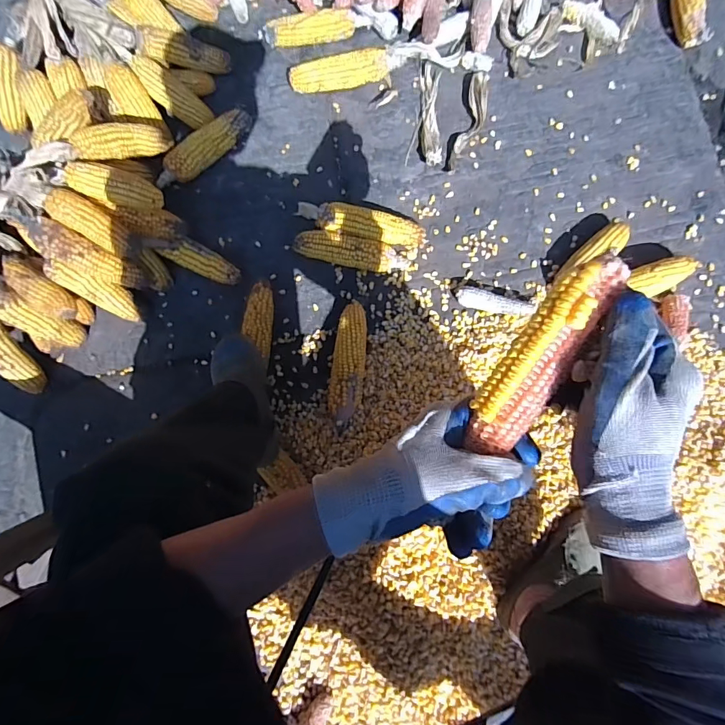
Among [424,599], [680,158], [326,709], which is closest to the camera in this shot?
[424,599]

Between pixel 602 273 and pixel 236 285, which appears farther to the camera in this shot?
pixel 236 285

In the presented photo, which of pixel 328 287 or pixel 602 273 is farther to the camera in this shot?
pixel 328 287

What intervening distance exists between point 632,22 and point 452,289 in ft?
1.937

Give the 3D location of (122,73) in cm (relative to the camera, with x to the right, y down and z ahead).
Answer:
(-44.4, -53.5, 76.5)

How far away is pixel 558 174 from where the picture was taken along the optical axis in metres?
0.781

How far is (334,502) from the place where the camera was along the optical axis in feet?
0.752

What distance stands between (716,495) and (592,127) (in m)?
0.675

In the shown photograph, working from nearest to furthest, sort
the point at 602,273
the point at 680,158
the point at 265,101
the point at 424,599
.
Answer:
1. the point at 602,273
2. the point at 424,599
3. the point at 680,158
4. the point at 265,101

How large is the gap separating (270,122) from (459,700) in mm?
1101

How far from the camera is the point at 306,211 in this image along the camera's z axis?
77.3 cm

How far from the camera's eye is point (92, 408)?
79.1 centimetres

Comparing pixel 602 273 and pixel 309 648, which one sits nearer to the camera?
pixel 602 273

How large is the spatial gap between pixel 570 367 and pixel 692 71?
926 mm

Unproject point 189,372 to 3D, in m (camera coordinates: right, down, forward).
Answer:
(-0.331, 0.018, 0.790)

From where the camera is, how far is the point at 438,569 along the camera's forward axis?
0.612 meters

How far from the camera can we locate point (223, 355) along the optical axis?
0.702 meters

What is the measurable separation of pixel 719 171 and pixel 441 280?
21.57 inches

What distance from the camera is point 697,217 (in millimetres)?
746

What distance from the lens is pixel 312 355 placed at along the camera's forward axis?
0.770m

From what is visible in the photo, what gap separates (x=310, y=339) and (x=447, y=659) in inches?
22.02

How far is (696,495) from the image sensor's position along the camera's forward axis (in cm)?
61.9

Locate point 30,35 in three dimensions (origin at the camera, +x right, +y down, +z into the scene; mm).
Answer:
(-592, -584, 738)
